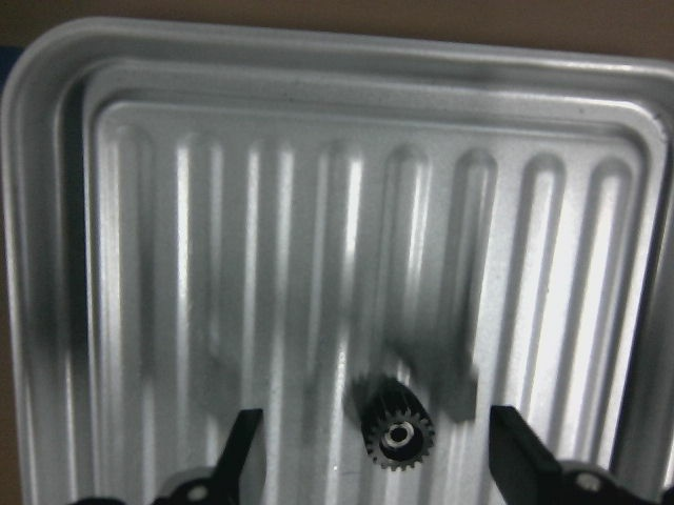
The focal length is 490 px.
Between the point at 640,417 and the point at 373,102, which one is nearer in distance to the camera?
the point at 373,102

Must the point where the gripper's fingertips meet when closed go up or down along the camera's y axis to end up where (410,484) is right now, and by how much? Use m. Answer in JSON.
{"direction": "down", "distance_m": 0.021}

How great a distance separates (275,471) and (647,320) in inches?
5.19

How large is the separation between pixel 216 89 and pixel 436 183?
0.070 meters

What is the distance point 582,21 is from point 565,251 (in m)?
0.068

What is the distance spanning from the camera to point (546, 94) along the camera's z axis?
0.143m

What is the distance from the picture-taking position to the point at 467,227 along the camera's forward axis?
0.150 metres

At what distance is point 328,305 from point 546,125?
0.085 meters

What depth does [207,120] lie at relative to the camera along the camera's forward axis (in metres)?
0.143

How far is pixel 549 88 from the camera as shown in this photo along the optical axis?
142 millimetres

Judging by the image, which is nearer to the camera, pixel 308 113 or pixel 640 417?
pixel 308 113

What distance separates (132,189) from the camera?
14.6cm

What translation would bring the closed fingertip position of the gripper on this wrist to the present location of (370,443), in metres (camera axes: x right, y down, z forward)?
(-0.002, 0.001, -0.011)

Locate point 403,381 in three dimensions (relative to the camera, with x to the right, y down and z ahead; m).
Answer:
(0.021, 0.042, 0.159)

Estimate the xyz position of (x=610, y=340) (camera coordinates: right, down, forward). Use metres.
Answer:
(0.088, 0.029, 0.159)

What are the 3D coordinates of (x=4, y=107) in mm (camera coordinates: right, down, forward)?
(-88, -38, 127)

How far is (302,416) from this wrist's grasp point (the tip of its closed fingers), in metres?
0.024

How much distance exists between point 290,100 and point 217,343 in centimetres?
7.8

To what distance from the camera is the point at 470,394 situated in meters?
0.160

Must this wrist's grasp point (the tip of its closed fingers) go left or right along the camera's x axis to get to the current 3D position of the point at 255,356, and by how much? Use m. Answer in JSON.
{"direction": "left", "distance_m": 0.038}

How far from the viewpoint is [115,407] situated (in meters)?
0.159

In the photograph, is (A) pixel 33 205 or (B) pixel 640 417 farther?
(B) pixel 640 417

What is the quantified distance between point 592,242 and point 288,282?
95mm

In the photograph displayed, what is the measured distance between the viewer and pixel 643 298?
157 millimetres

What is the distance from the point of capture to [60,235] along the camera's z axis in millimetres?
146
